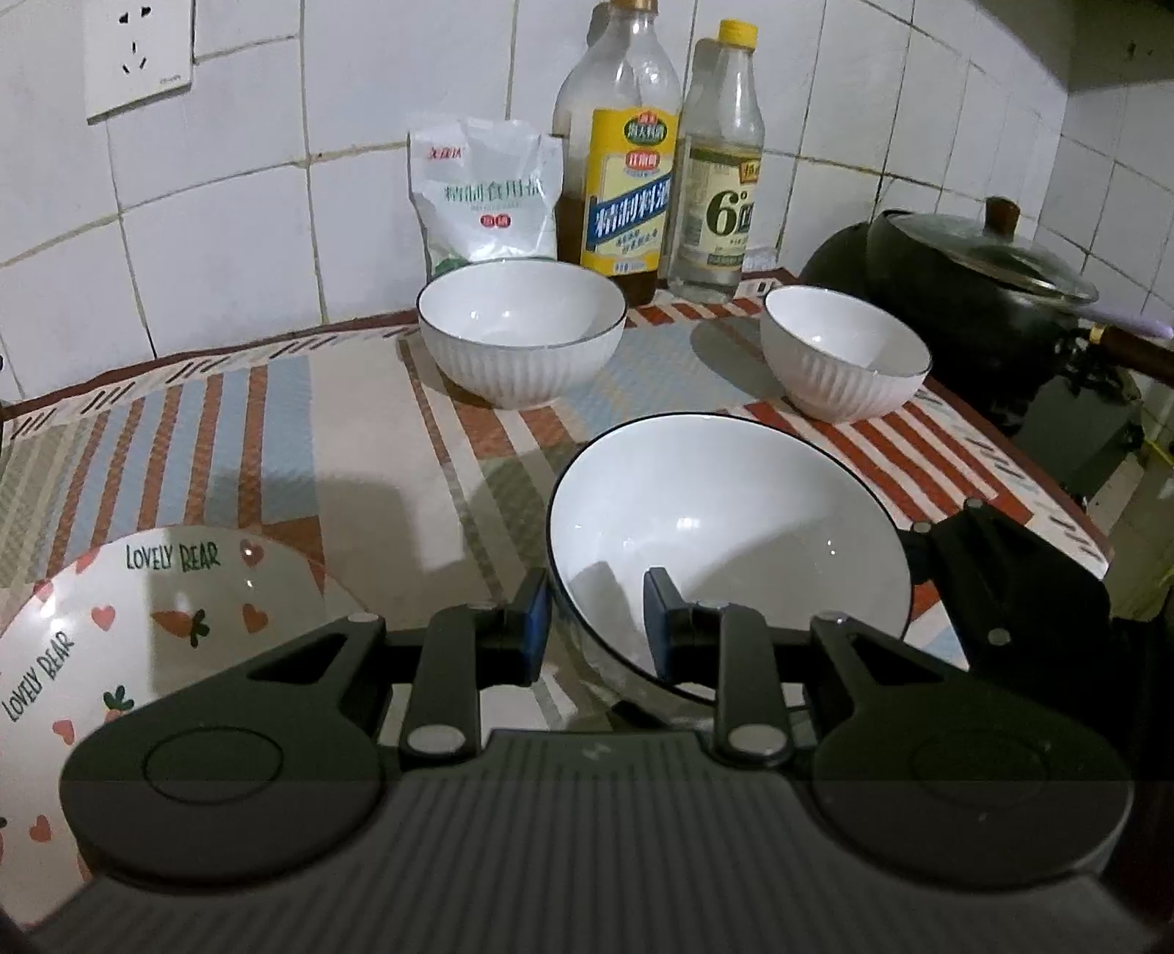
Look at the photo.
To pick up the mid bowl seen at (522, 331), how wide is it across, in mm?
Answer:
Somewhere near 114 mm.
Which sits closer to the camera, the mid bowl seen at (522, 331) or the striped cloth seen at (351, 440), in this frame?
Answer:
The striped cloth, it seems.
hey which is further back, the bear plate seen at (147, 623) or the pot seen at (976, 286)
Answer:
I think the pot.
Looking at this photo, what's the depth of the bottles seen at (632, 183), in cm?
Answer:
The bottles seen at (632, 183) sits about 36.2 cm away.
